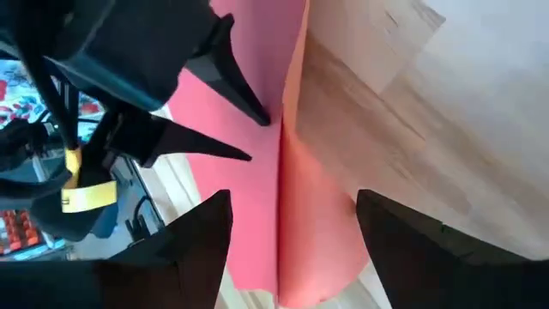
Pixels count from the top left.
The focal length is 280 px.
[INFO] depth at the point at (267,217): 224 mm
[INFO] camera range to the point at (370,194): 99 mm
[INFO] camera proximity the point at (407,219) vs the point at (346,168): the point at (407,219)
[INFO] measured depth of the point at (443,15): 120 mm
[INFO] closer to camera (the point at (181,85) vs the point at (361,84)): the point at (361,84)
